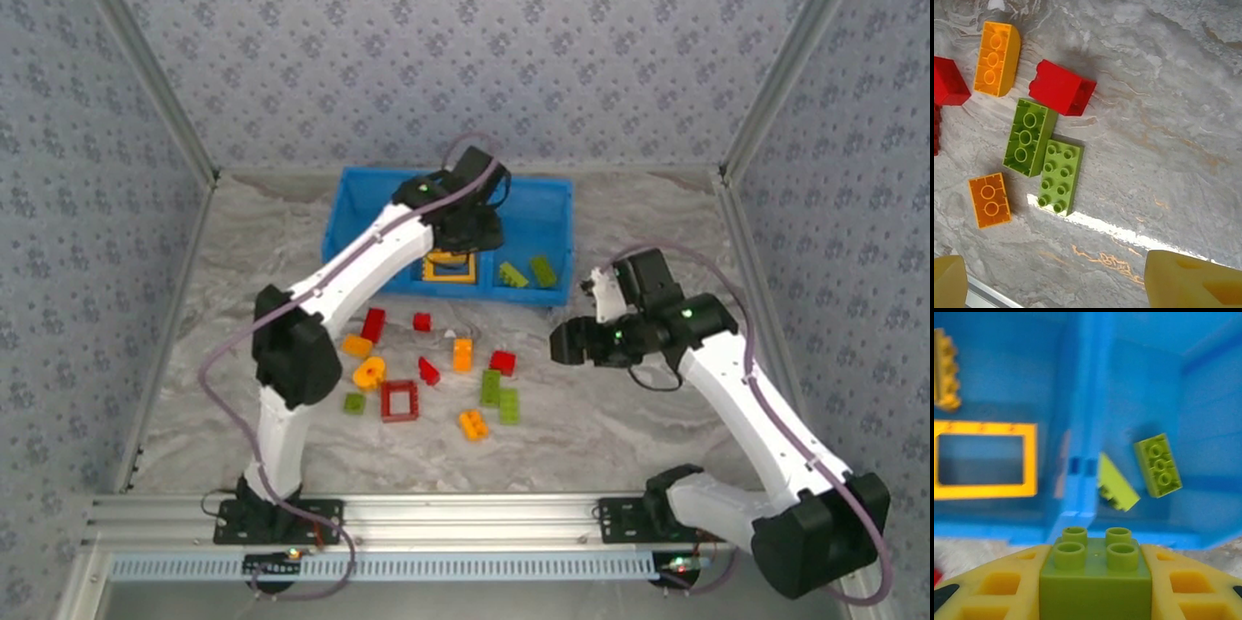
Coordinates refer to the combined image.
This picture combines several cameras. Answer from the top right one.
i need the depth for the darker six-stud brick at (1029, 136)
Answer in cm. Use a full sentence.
The depth at the darker six-stud brick at (1029, 136) is 27.3 centimetres.

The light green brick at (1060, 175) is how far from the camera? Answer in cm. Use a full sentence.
Looking through the camera, the light green brick at (1060, 175) is about 26.3 centimetres away.

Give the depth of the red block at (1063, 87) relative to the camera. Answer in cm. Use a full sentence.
Measured from the camera, the red block at (1063, 87) is 23.3 centimetres away.

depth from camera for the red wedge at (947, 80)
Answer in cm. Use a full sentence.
The red wedge at (947, 80) is at a depth of 28.8 centimetres.

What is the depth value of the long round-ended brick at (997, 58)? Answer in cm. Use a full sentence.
The camera is separated from the long round-ended brick at (997, 58) by 26.6 centimetres.

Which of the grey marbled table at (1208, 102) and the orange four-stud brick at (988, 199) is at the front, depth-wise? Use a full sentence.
Depth-wise, of the grey marbled table at (1208, 102) and the orange four-stud brick at (988, 199), the nearer is the grey marbled table.

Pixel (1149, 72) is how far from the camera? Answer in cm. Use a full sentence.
The image puts pixel (1149, 72) at a depth of 24.0 centimetres.

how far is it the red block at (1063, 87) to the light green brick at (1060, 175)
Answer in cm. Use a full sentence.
Measured point to point, the red block at (1063, 87) and the light green brick at (1060, 175) are 7.6 centimetres apart.

